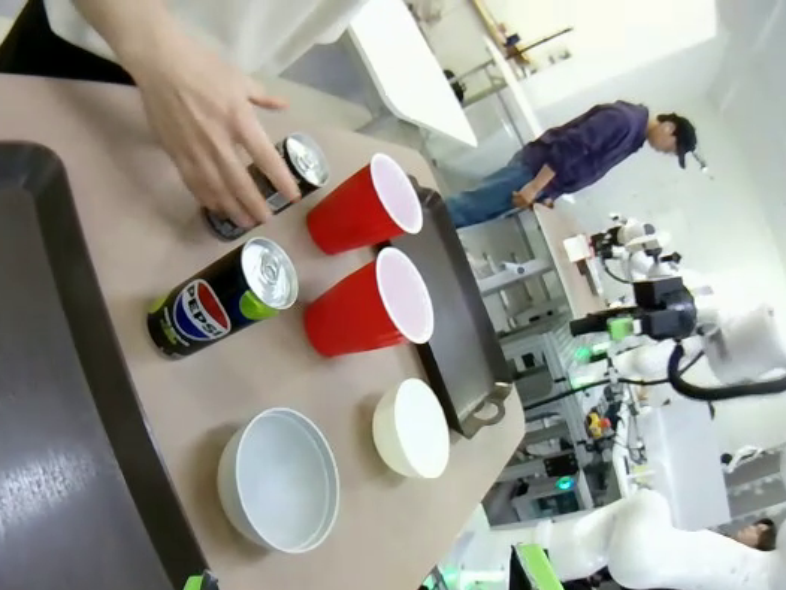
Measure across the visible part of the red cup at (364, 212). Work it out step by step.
Actual size: about 8.3 cm
Opposite edges: (340, 184), (388, 240)
Size in pixels = sqrt((388 - 340)^2 + (240 - 184)^2) = 74 px
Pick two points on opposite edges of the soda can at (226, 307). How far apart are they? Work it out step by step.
Actual size: about 4.8 cm
Opposite edges: (203, 270), (240, 330)
Size in pixels = sqrt((240 - 203)^2 + (330 - 270)^2) = 70 px
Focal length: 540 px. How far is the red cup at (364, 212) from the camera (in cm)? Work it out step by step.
Distance = focal length * actual size / size in pixels = 540 * 8.3 / 74 = 60.6 cm
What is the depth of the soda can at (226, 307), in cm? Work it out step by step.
Distance = focal length * actual size / size in pixels = 540 * 4.8 / 70 = 37.0 cm
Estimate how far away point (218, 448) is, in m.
0.43
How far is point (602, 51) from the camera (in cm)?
312.9
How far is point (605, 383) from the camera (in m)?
2.25
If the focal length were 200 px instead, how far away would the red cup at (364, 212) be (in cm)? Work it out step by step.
Distance = focal length * actual size / size in pixels = 200 * 8.3 / 74 = 22.4 cm
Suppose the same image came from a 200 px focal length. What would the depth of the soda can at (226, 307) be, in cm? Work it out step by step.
Distance = focal length * actual size / size in pixels = 200 * 4.8 / 70 = 13.7 cm
